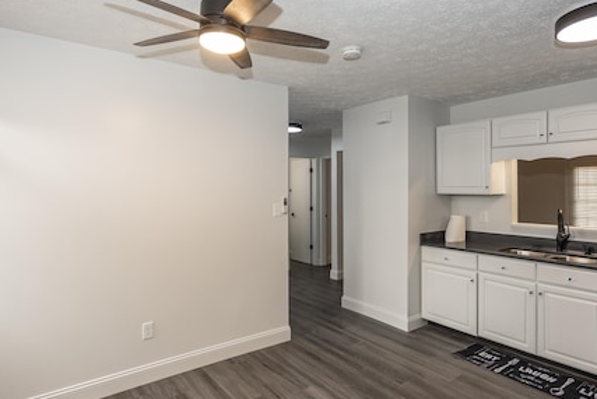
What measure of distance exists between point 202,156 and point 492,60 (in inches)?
93.7

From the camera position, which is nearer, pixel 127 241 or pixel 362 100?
pixel 127 241

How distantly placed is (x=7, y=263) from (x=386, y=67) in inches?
118

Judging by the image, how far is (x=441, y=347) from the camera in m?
3.33

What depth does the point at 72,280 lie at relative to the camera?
2.54 metres

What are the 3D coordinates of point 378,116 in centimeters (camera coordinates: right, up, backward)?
(87, 87, -413)

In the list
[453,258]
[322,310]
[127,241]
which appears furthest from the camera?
[322,310]

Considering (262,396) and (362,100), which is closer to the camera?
(262,396)

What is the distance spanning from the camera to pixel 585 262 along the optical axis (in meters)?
2.91

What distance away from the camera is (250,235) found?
338cm

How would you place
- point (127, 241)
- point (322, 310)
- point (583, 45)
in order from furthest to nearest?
point (322, 310) > point (127, 241) > point (583, 45)

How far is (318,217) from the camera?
7.16m

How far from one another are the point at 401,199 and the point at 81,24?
9.85 feet

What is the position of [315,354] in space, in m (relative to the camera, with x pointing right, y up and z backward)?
(0.15, -1.41, -3.22)

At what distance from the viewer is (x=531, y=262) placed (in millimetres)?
3037

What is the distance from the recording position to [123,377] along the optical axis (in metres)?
2.66

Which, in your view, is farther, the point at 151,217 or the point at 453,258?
the point at 453,258

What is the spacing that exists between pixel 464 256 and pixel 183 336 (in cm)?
268

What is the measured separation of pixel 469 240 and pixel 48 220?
13.0ft

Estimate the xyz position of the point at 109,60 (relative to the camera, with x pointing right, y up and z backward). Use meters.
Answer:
(-1.32, 0.95, -2.75)

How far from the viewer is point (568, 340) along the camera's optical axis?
277cm

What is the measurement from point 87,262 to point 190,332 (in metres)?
0.97

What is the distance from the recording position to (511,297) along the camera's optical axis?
316 cm
